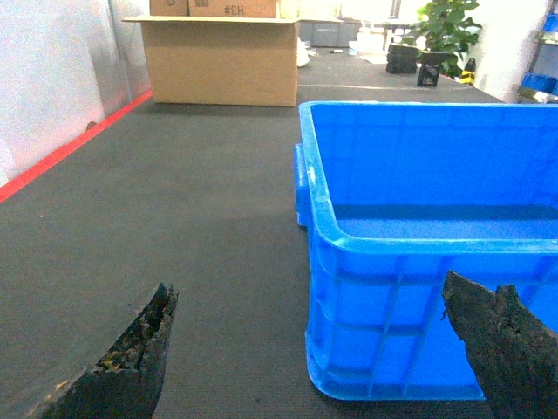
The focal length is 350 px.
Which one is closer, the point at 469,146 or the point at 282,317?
the point at 282,317

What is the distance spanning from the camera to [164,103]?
3.697ft

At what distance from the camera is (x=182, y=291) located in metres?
0.407

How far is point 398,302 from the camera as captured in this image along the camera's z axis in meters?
0.239

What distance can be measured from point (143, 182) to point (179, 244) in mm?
233

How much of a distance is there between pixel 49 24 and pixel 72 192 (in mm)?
432

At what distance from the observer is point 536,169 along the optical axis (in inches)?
20.66

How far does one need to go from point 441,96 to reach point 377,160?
0.972 meters

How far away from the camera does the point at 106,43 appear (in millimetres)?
994

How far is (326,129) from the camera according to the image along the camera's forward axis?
1.611 ft

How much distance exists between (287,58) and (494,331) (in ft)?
3.499

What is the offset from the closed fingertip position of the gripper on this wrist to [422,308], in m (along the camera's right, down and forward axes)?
(0.084, 0.039, 0.141)

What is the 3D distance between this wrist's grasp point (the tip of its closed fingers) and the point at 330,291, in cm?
14.9

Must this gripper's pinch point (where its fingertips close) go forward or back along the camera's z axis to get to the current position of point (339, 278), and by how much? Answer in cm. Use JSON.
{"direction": "forward", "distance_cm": 12.6}

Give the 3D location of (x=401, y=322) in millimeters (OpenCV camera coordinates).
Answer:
(81, 73, 249)

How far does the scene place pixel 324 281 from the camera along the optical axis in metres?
0.247

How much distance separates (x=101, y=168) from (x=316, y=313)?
2.015 feet

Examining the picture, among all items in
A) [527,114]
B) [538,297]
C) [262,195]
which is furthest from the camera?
[262,195]

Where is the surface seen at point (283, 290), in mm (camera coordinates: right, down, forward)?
(-3, 83, 410)

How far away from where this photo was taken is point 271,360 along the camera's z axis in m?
0.331

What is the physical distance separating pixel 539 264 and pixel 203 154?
67.5 centimetres

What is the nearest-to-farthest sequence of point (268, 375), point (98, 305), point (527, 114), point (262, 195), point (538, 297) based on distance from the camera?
point (538, 297) → point (268, 375) → point (98, 305) → point (527, 114) → point (262, 195)

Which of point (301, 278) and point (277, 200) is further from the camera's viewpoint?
point (277, 200)

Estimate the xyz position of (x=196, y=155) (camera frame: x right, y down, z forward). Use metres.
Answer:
(-0.194, -0.136, 0.767)

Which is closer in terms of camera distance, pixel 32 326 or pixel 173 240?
pixel 32 326

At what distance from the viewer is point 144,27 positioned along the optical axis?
0.987 metres

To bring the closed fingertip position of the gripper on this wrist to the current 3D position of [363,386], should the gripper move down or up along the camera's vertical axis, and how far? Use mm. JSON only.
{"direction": "down", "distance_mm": 116}
